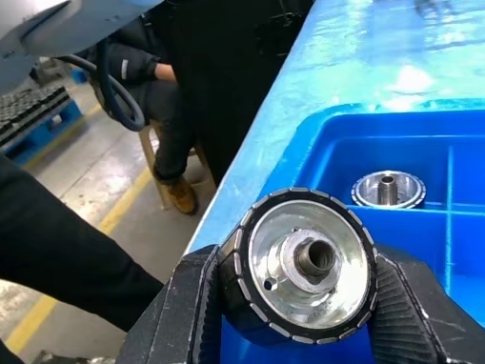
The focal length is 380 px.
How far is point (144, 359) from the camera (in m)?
0.062
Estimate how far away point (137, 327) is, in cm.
6.9
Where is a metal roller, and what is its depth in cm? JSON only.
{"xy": [297, 272], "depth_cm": 8.3}
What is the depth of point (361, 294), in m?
0.085
